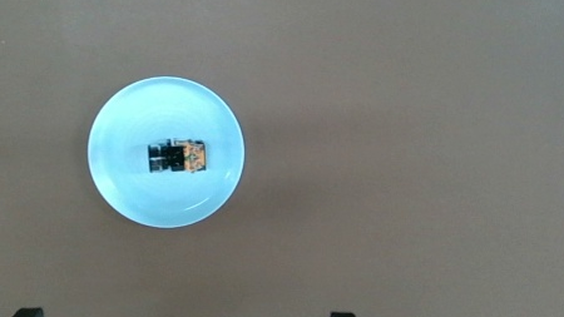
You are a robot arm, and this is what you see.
(1) If the centre marker had to be moved to sit on the pale blue plate at (122, 187), should the marker go right or left?
Solution: left
(2) Seen through the front of a slide of this image, which side holds the orange switch, right or left?
Solution: left
(3) With the camera turning rightward, would whatever is at the centre of the current view leave the shot later or earlier than the orange switch?
Solution: later
(4) If this photo were placed immediately to the right of another photo, would the pale blue plate at (122, 187) be closer to the join than to this photo's outer edge?
Solution: yes
